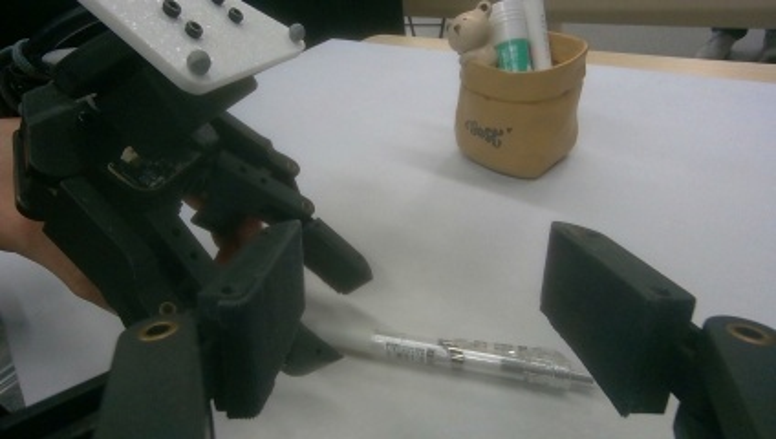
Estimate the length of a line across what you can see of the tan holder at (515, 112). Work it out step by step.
Actual size ≈ 7.3 cm
Edges: (460, 95), (574, 109)
Apparent size = √((574 − 460)² + (109 − 95)²) = 115 px
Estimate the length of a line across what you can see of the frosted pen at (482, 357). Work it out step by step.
Actual size ≈ 1.3 cm
Edges: (480, 372), (486, 342)
Apparent size = √((486 − 480)² + (372 − 342)²) = 31 px
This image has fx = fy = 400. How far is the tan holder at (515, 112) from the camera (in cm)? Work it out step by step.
Distance from the camera = focal length × actual size / apparent size = 400 × 7.3 / 115 = 25.4 cm
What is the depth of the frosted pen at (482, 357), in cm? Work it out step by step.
Distance from the camera = focal length × actual size / apparent size = 400 × 1.3 / 31 = 16.8 cm
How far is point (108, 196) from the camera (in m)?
0.130
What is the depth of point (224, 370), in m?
0.068
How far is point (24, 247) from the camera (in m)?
0.141
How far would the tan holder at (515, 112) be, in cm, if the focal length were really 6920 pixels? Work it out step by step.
Distance from the camera = focal length × actual size / apparent size = 6920 × 7.3 / 115 = 439.3 cm
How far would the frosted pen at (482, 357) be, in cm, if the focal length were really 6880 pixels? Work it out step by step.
Distance from the camera = focal length × actual size / apparent size = 6880 × 1.3 / 31 = 288.5 cm
